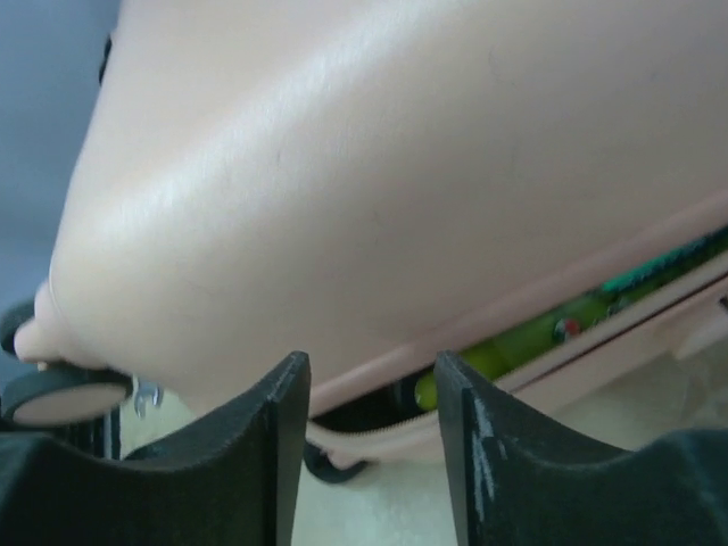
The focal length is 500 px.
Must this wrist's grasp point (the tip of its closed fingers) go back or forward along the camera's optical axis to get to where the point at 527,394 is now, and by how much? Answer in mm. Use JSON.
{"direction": "forward", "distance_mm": 40}

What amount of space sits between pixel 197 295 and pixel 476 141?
4.09 inches

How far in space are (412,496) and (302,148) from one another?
0.772 feet

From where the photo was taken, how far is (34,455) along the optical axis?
0.115ft

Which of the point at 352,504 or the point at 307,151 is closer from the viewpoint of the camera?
the point at 307,151

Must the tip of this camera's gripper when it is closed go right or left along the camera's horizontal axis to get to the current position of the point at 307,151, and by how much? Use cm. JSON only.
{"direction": "left", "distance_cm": 2.0}

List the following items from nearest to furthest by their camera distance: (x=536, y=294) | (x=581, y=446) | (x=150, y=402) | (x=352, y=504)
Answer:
(x=581, y=446) < (x=536, y=294) < (x=352, y=504) < (x=150, y=402)

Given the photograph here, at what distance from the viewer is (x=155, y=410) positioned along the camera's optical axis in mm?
475

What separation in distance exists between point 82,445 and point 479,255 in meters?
0.506

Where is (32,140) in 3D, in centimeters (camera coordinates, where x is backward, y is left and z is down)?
(-57.9, 38.3, -15.3)

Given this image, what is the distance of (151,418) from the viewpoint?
471 millimetres

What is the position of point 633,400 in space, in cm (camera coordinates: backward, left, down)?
(-25.9, -14.5, 6.9)

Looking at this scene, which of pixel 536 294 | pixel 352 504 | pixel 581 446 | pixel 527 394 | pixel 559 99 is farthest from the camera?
pixel 352 504

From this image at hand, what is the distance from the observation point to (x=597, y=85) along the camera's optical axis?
0.421ft

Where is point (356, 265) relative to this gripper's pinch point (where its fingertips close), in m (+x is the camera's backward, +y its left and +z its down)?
(-0.012, 0.005, -0.031)

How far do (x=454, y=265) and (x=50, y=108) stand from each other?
22.94 inches

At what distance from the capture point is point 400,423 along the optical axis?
218mm

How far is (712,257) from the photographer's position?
17.1 centimetres

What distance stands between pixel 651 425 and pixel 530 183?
18.0 cm

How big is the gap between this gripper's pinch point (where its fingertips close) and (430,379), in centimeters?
7.3

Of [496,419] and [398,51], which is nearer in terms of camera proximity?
[496,419]

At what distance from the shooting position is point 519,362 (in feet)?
0.639

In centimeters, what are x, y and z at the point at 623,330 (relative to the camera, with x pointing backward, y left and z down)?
(-17.9, -9.6, 2.1)

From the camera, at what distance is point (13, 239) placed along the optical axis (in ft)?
2.151

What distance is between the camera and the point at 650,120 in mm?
132

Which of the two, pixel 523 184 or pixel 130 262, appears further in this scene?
pixel 130 262

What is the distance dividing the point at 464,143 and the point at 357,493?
10.18 inches
